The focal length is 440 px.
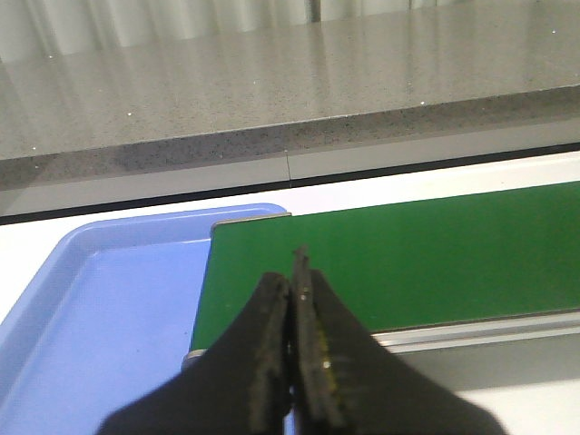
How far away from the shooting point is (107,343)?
0.413 meters

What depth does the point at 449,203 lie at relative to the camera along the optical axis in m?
0.412

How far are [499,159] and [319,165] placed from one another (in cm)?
24.0

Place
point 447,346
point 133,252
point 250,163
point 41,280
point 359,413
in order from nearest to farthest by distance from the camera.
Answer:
point 359,413, point 447,346, point 41,280, point 133,252, point 250,163

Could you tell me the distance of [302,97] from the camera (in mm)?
630

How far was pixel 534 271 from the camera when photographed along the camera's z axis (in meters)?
0.328

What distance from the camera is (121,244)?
531 mm

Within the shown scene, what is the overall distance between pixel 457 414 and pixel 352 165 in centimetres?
54.6

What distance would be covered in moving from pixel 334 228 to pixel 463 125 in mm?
271

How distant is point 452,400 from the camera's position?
0.066 metres

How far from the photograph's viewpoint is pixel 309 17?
1.074m

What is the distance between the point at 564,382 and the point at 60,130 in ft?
2.144

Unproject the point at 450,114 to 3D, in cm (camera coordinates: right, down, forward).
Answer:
(20.1, -12.8, 55.4)

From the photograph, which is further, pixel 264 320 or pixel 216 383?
pixel 264 320

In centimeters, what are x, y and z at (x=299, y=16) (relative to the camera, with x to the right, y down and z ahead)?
(2.4, -49.0, 107.0)

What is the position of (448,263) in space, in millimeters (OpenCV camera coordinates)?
(122, 36, 347)

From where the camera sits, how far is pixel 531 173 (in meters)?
0.563

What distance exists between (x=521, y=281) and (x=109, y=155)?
48.6cm

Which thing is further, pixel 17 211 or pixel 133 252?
pixel 17 211

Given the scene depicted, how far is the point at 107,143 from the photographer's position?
56.9cm

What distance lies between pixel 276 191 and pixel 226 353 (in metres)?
0.531

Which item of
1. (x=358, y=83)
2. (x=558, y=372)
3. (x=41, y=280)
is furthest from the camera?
(x=358, y=83)
